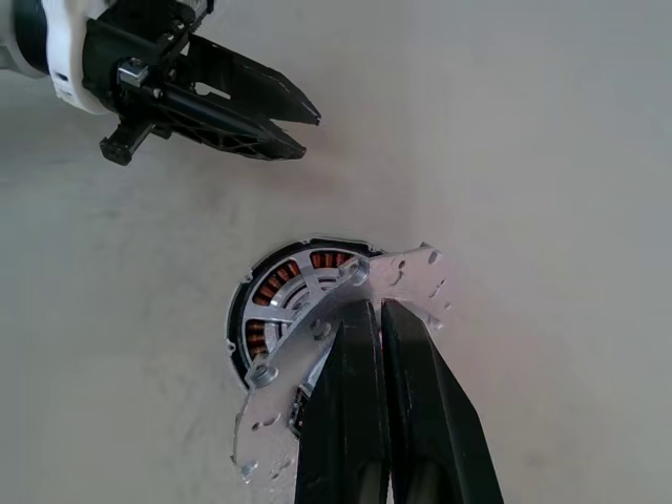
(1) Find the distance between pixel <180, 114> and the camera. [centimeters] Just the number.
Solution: 18
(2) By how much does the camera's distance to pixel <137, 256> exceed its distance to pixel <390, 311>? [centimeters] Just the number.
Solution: 13
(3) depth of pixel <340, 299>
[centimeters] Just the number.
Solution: 10
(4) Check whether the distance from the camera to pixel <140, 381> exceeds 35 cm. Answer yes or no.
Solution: No
